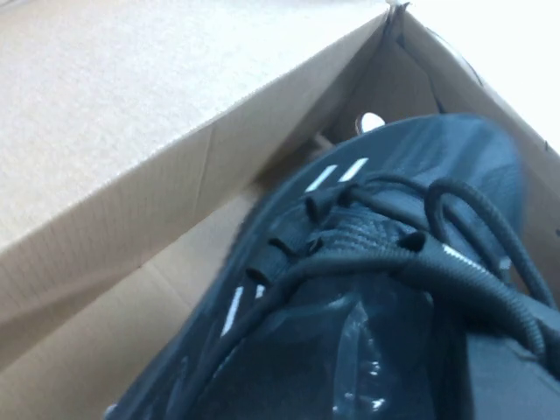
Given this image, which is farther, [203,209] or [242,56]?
[203,209]

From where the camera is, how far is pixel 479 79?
0.276m

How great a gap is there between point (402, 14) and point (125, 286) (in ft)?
0.719

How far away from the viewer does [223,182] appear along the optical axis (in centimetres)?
30.8

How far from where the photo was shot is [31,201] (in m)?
0.201

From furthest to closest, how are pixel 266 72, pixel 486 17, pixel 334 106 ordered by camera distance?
pixel 334 106, pixel 486 17, pixel 266 72

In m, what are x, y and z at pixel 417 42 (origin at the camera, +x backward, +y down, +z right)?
(-0.285, -0.096, 0.075)

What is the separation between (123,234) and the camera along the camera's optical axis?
0.253 m

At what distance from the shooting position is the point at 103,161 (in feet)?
0.707

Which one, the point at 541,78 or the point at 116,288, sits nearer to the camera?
the point at 541,78

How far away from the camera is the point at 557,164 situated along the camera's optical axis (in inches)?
10.69

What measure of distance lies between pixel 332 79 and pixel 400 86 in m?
0.042

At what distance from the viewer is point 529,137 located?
10.78 inches

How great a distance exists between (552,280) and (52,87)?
0.969ft

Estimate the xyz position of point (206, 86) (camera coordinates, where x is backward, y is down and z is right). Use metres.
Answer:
(-0.244, -0.062, -0.032)

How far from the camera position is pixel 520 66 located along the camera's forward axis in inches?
11.07

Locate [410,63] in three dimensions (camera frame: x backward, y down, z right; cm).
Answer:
(-29.6, -8.8, 7.4)

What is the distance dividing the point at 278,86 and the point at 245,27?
0.142 feet

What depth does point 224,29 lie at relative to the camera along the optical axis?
27.0cm

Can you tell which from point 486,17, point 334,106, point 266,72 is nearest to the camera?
point 266,72

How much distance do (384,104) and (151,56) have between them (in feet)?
0.483

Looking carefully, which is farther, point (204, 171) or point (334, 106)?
point (334, 106)

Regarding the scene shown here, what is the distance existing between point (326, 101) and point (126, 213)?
0.495 feet
